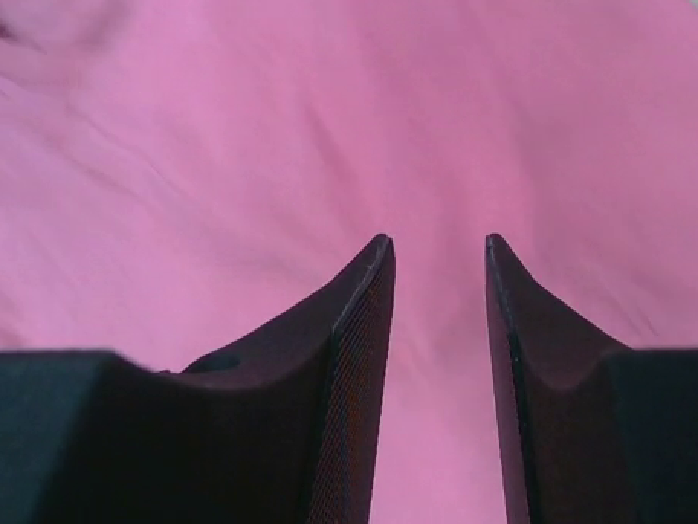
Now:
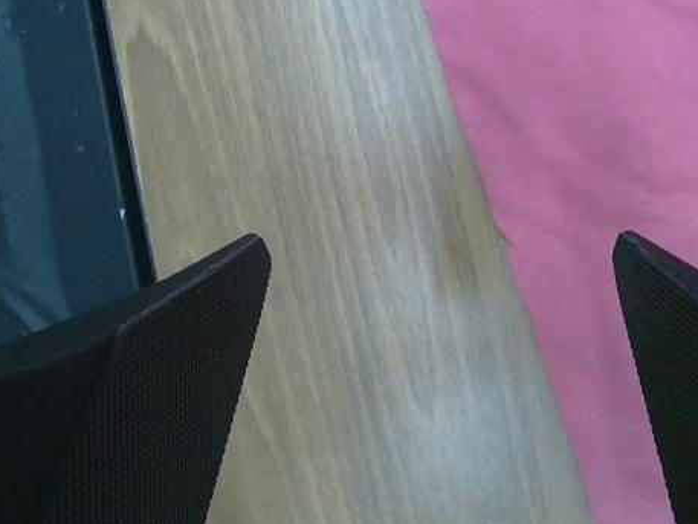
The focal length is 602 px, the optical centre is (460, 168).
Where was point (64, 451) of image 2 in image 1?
on the gripper
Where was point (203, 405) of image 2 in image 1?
on the gripper
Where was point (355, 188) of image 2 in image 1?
out of view
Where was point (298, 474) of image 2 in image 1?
out of view
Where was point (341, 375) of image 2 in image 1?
out of view
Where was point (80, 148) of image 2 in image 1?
out of view
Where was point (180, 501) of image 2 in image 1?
on the gripper
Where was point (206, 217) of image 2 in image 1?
out of view
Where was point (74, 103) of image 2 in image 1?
out of view
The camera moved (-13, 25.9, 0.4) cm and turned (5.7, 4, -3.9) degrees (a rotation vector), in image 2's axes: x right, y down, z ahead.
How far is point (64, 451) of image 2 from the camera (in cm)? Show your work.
In image 1: it moves with the camera, so can't triangulate
Depth by eye ≈ 7.5 cm
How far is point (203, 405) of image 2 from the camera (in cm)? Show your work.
In image 1: it moves with the camera, so can't triangulate
Depth by eye ≈ 11.3 cm
